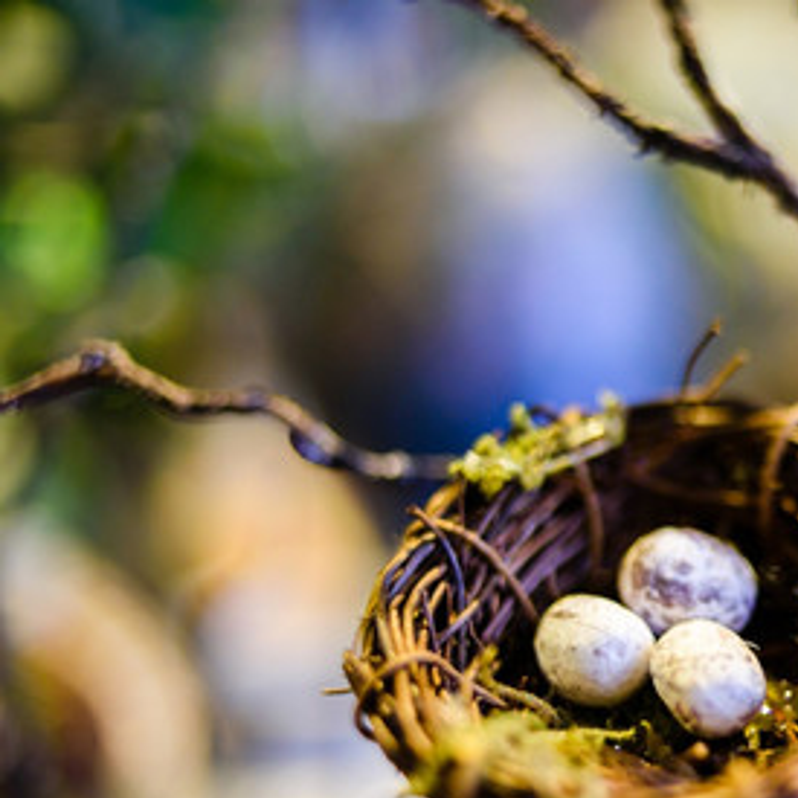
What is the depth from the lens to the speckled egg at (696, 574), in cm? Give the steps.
Edges: (616, 580), (757, 580)
True size parallel to the image plane ≈ 2.1 cm
Size in pixels = 757 - 616 = 141 px
Focal length ≈ 2920 px
Depth = focal length · true size / size in pixels = 2920 · 2.1 / 141 = 43.5 cm
